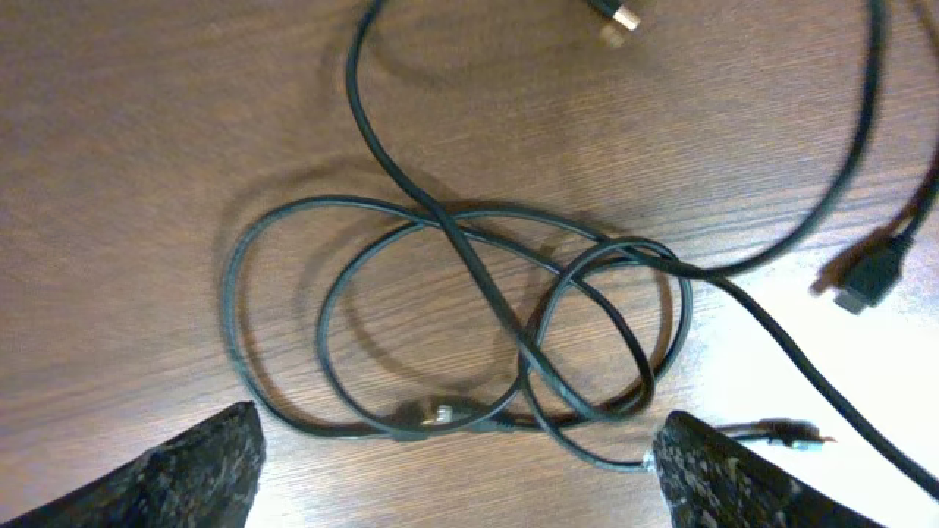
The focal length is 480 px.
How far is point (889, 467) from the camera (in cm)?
29.6
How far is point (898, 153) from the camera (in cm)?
26.5
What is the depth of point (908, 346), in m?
0.283
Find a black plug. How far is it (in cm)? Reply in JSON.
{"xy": [869, 280], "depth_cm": 27.0}
